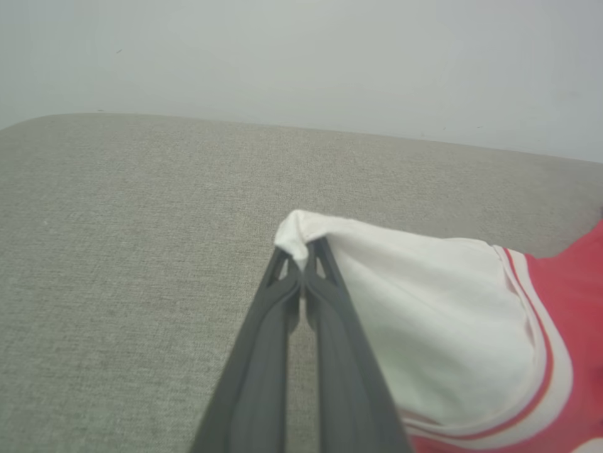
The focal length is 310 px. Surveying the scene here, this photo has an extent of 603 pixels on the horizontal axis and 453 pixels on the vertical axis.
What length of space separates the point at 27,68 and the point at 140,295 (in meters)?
0.640

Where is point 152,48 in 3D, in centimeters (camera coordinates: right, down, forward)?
(-26.1, -31.2, 52.9)

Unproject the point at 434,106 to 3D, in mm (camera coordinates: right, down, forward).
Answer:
(259, -234, 576)

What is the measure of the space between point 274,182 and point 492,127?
53.9 cm

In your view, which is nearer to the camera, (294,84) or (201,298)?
(201,298)

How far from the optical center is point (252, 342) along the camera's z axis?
0.066 meters

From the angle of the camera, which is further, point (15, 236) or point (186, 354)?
point (15, 236)

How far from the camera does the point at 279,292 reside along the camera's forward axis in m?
0.077

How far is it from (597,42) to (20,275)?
33.67 inches

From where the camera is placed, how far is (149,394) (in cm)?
15.6

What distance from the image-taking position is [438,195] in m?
0.303

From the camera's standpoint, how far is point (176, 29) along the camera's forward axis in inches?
20.03

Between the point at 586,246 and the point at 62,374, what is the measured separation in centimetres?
39.3

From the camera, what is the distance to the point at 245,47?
1.712 feet

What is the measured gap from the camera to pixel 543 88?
546mm

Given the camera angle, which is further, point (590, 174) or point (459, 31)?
point (459, 31)

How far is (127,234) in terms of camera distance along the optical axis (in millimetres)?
231

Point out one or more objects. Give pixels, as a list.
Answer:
- white sleeve [416,302]
